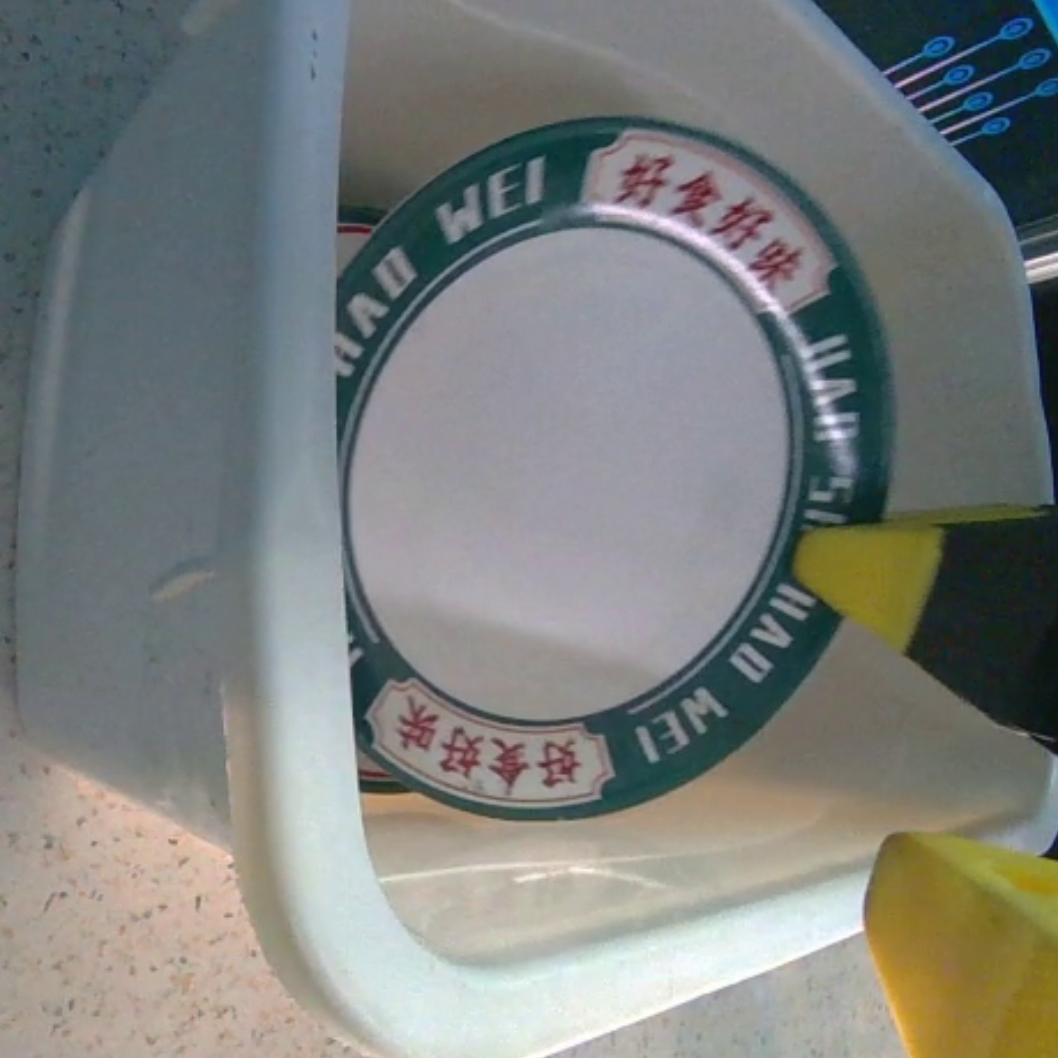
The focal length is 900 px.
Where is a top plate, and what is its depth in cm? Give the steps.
Pixel: (616, 376)
Opposite edges: (597, 118), (635, 804)
Size in pixels = sqrt((635 - 597)**2 + (804 - 118)**2) = 687 px
Physical size ~ 17.9 cm
Distance from the camera = focal length * physical size / size in pixels = 900 * 17.9 / 687 = 23.4 cm
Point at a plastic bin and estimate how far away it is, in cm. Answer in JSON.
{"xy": [462, 943], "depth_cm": 13.4}
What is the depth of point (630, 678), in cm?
25.5
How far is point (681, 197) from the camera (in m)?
0.23
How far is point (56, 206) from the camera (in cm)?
27.8
